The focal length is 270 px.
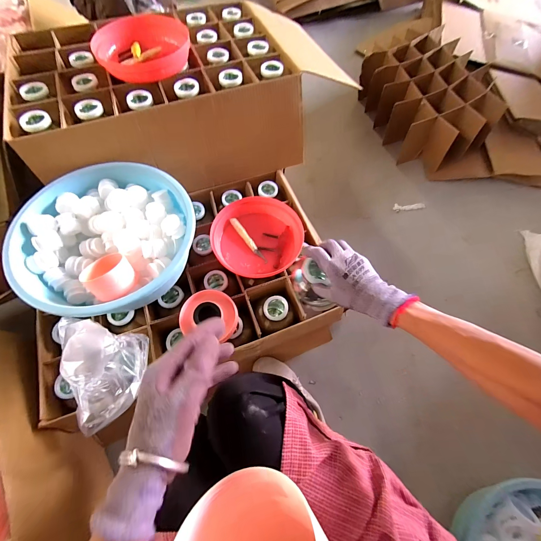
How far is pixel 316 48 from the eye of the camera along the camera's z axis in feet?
2.90

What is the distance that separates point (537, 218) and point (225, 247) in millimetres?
1452

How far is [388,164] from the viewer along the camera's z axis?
1286 mm

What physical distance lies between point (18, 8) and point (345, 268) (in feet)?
5.80

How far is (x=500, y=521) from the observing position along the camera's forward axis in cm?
56.4

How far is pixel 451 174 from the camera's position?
122.2 cm

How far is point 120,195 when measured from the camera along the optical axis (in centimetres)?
61.1

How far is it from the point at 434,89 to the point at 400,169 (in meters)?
0.38

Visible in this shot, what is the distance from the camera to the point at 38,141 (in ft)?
1.90

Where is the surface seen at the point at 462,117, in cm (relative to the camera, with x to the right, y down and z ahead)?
(78.0, -61.9, 108.4)

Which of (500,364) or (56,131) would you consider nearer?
(500,364)

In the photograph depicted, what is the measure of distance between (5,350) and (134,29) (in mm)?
830

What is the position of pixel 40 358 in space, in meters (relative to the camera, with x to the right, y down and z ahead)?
(-0.480, 0.184, 0.557)

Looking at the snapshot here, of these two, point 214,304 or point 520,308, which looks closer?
point 214,304

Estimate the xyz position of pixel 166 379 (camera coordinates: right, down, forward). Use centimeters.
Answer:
(-9.5, 9.9, 24.3)

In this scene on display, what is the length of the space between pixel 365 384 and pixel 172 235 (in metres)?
0.69

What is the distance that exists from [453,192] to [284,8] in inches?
61.11

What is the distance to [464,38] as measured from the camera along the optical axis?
1.65m

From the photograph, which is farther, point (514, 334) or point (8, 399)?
point (514, 334)

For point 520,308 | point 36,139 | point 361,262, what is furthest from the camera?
point 520,308

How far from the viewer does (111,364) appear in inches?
19.46

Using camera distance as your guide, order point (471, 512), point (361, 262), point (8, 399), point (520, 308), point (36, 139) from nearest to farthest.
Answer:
point (361, 262)
point (8, 399)
point (36, 139)
point (471, 512)
point (520, 308)

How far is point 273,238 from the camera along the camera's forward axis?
718 millimetres
